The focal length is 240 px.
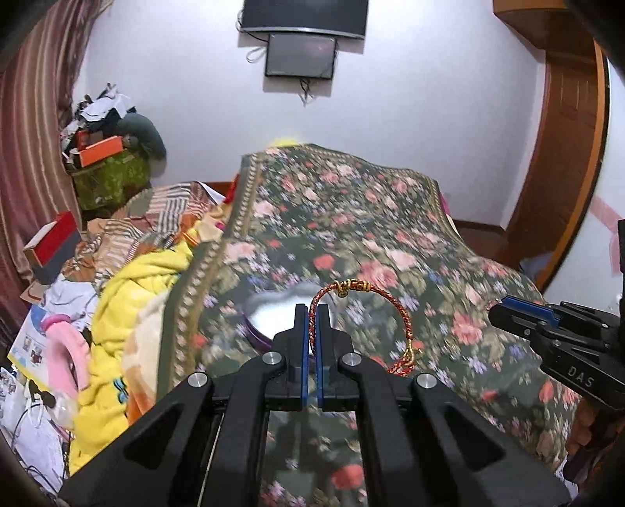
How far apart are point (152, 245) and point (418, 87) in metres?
1.678

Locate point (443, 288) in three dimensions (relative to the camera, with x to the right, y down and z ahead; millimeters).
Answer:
(193, 55, 318)

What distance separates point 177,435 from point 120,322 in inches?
14.47

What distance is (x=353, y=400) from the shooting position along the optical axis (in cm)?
6.4

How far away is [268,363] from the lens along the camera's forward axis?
7.6cm

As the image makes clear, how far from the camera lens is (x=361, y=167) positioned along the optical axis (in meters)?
0.803

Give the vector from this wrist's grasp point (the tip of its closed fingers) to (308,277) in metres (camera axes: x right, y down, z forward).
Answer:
(-0.007, 0.000, 0.193)

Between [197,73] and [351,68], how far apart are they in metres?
0.954

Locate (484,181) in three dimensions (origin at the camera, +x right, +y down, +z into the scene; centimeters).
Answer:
(144.7, -58.8, 159.7)

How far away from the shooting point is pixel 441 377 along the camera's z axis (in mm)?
221

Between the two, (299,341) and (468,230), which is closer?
(299,341)

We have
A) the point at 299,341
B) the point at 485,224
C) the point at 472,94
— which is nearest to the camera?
the point at 299,341

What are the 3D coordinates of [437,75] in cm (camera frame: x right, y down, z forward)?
(83.0, -117.7, 112.5)

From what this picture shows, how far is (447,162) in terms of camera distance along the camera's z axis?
4.950 ft

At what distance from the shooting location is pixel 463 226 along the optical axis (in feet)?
6.061

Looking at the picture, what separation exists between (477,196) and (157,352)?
223.8cm

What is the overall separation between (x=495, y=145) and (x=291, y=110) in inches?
63.96

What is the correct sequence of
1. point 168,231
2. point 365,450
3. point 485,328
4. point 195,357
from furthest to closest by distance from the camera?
point 168,231, point 485,328, point 195,357, point 365,450

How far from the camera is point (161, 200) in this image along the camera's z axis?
0.855 meters

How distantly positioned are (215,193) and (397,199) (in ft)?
2.310

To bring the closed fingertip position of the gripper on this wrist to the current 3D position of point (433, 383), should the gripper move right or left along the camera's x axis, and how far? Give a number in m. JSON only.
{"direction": "right", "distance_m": 0.039}

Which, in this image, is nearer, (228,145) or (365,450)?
(365,450)

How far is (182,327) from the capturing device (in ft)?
0.803

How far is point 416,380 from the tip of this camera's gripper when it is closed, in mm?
75

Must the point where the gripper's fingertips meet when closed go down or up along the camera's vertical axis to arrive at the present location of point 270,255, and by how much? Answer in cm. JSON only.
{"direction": "up", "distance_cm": 2.9}

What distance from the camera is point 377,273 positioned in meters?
0.325

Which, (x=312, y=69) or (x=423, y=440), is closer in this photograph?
(x=423, y=440)
